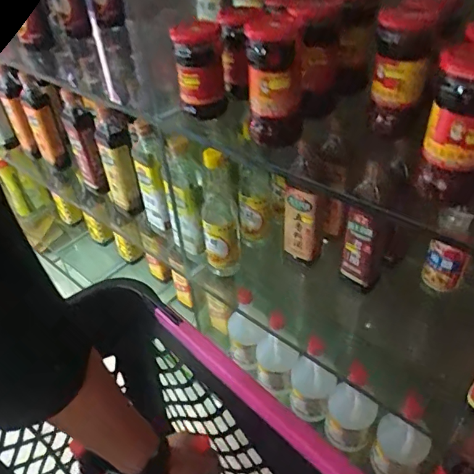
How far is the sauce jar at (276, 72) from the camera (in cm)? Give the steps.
Edge pixels: (270, 13), (278, 147)
Real size ≈ 15.2 cm
Apparent size = sqrt((278 - 270)^2 + (147 - 13)^2) = 134 px
Focal length ≈ 450 px
Depth = focal length * real size / apparent size = 450 * 15.2 / 134 = 51.0 cm
